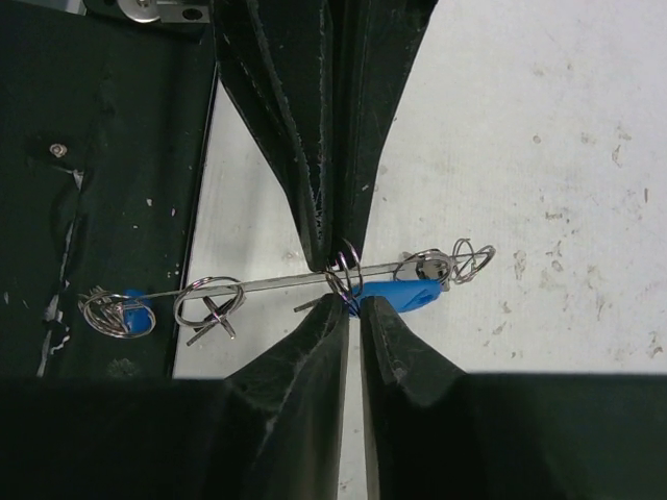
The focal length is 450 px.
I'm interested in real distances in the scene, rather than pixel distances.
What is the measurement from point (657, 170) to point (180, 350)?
1.302 feet

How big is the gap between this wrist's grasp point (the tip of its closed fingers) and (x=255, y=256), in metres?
0.149

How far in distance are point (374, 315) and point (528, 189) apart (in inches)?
10.41

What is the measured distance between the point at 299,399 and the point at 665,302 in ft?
1.282

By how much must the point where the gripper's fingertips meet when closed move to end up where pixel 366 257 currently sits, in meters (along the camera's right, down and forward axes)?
(0.016, -0.013, 0.152)

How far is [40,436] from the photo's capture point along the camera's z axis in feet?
0.109

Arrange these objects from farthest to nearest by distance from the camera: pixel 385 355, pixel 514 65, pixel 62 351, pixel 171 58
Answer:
pixel 514 65, pixel 171 58, pixel 62 351, pixel 385 355

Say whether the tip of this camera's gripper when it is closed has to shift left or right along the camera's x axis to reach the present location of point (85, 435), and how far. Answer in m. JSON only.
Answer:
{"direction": "left", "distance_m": 0.024}

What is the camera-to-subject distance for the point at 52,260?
263 mm

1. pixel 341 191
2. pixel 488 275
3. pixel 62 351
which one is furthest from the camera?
pixel 488 275

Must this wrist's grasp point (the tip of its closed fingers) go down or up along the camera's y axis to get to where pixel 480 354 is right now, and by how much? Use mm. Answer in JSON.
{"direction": "down", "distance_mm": 54}

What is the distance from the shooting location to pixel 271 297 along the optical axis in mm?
285

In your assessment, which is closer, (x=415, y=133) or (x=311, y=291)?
(x=311, y=291)

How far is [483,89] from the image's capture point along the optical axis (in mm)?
341

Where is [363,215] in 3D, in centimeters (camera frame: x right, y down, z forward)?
(0.9, -1.0, 13.4)

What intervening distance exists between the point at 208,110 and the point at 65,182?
0.094 meters

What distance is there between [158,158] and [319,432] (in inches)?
9.60

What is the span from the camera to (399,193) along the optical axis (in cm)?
31.3

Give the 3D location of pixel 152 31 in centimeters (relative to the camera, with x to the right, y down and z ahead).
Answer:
(-11.5, -14.0, 29.4)

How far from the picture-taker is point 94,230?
270mm

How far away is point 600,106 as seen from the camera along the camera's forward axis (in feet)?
1.189

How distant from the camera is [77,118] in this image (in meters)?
0.277

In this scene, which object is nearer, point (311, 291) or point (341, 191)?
point (341, 191)

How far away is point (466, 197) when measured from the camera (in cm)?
32.4

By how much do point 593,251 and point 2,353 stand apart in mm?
393

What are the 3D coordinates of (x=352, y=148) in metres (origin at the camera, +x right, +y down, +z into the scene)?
(0.005, -0.027, 0.121)

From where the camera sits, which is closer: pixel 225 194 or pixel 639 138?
pixel 225 194
